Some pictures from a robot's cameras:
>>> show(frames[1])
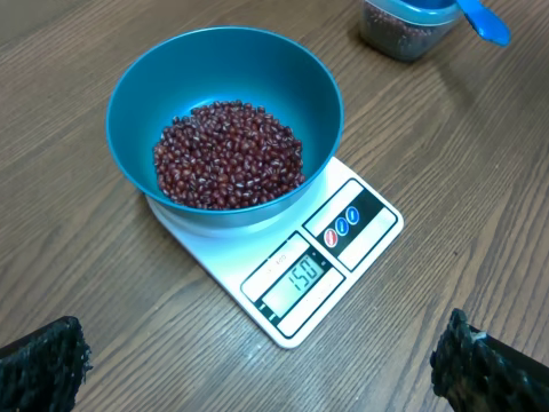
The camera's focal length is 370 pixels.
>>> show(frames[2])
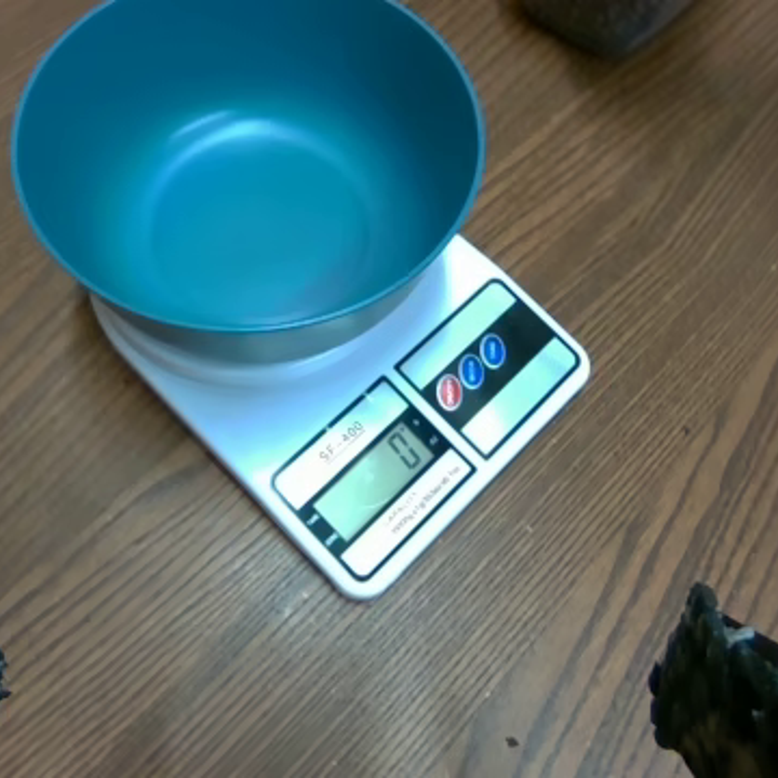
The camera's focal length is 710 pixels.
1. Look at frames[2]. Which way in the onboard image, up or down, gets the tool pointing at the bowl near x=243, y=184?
up
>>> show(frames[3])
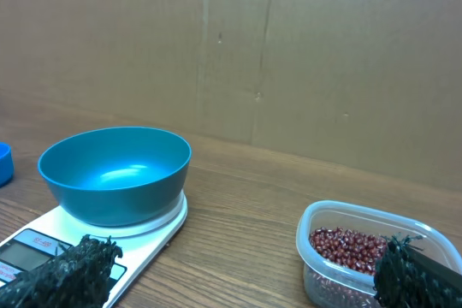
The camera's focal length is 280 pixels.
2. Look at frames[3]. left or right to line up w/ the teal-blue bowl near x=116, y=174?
left
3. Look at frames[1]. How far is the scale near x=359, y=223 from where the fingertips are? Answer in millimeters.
235
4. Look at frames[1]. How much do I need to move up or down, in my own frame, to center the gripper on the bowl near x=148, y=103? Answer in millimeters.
15 up
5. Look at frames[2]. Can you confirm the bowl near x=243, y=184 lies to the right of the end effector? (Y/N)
N
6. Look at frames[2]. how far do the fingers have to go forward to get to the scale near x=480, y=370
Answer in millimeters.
209
